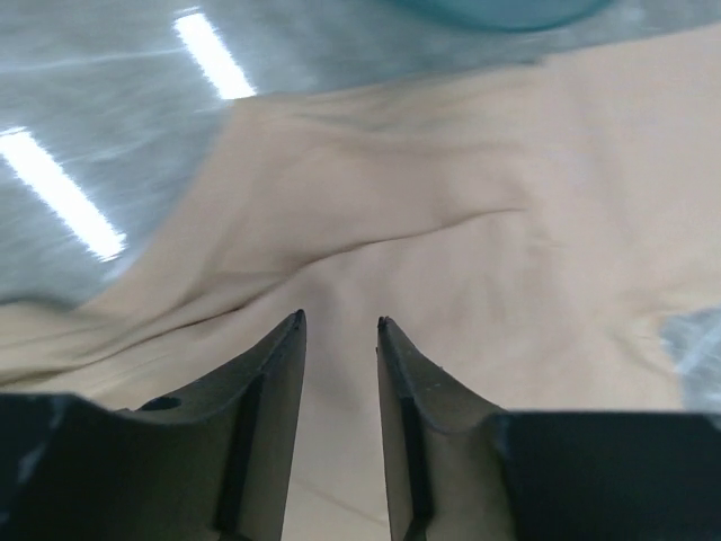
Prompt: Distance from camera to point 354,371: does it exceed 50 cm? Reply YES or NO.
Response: NO

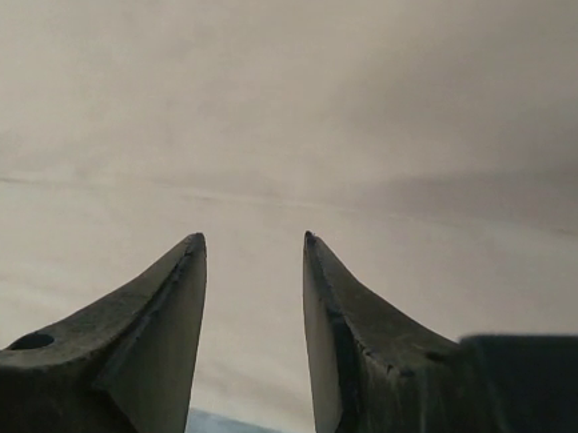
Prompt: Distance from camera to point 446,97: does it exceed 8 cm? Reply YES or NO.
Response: YES

